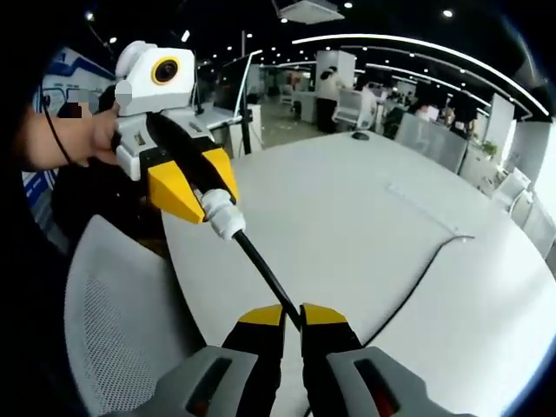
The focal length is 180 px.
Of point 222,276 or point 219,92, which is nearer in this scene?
point 222,276

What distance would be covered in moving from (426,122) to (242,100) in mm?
1007

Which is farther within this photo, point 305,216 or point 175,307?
point 305,216

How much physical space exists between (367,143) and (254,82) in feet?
15.741

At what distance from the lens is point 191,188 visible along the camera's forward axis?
4.01 inches

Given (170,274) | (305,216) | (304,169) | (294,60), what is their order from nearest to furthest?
(170,274) < (305,216) < (304,169) < (294,60)

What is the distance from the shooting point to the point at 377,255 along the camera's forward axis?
31.8 cm

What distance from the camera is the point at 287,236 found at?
358 millimetres

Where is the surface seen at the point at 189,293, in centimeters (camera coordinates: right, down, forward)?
(-16.2, 12.9, 25.9)

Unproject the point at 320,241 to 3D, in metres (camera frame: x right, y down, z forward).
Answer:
(0.065, 0.049, 0.348)

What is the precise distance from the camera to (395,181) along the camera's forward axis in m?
0.541

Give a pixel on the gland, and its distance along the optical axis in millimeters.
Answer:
(221, 215), 103 millimeters

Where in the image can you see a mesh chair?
(122, 330)

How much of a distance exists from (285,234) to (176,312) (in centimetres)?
25.5

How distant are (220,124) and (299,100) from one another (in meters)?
4.030

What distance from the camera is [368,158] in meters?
0.669

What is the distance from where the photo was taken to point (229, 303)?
25.2 cm

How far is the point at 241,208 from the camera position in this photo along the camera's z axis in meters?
0.422

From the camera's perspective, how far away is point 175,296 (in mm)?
264
